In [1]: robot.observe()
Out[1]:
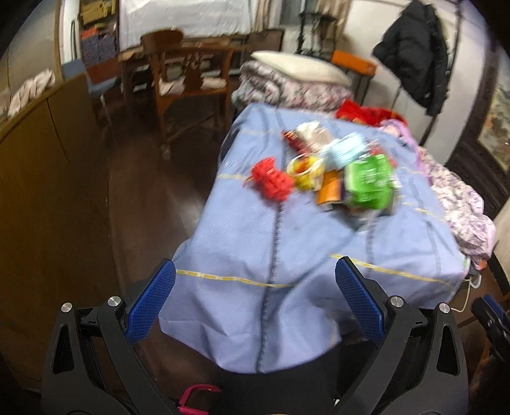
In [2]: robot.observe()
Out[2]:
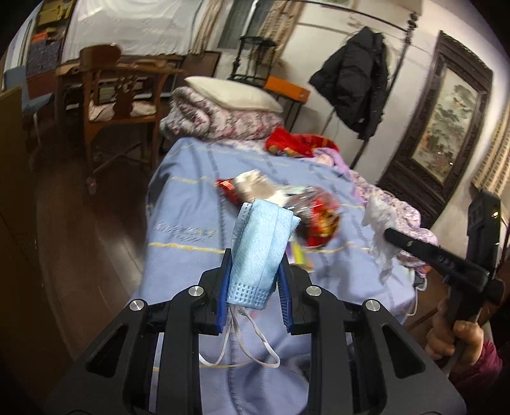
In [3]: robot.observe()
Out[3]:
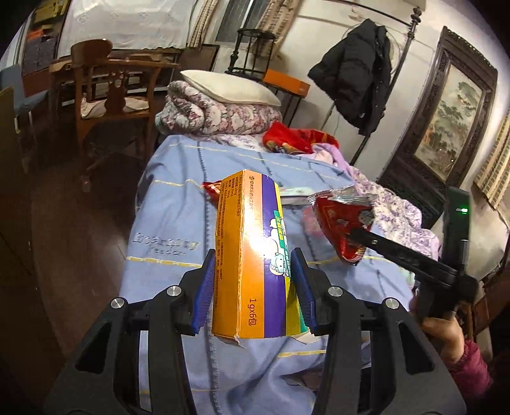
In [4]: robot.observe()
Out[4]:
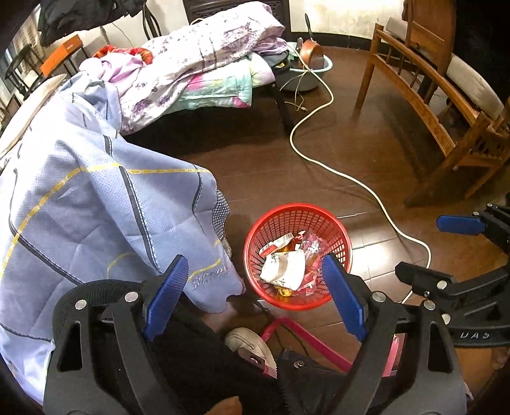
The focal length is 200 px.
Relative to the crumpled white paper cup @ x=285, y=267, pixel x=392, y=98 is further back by 39.6 cm.
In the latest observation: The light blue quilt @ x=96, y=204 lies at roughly 15.3 cm from the camera.
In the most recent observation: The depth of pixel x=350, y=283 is 7.9 cm.
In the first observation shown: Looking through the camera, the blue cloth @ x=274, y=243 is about 22.7 cm away.
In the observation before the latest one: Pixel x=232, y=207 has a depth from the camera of 12.0 cm.
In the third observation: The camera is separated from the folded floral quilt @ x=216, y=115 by 90.5 cm.
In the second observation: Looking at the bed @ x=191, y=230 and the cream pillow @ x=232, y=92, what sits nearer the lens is the bed.
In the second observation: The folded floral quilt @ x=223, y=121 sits 96.5 cm from the camera.
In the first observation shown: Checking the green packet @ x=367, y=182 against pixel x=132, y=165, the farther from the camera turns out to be pixel x=132, y=165.
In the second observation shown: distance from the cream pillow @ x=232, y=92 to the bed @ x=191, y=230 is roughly 105.3 cm
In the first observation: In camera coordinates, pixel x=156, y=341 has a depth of 51.0 cm.
